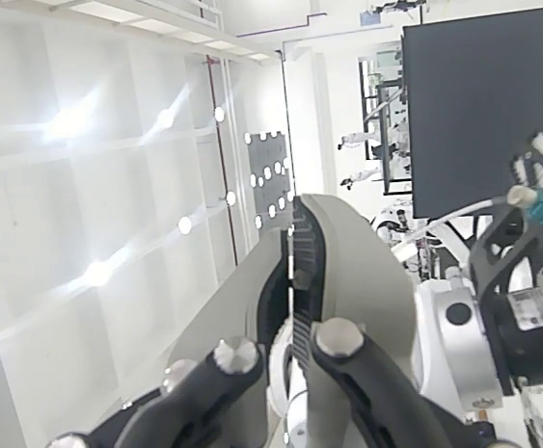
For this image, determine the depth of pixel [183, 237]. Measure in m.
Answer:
Around 6.387 m.
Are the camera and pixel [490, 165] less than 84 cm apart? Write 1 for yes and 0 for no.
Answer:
0
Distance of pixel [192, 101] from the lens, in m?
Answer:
Maybe 6.726 m.
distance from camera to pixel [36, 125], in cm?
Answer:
It's roughly 458.8 cm from the lens.
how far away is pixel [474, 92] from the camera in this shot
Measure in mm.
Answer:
About 1722 mm.
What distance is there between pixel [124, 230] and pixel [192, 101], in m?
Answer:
Around 2.318 m, point to point.
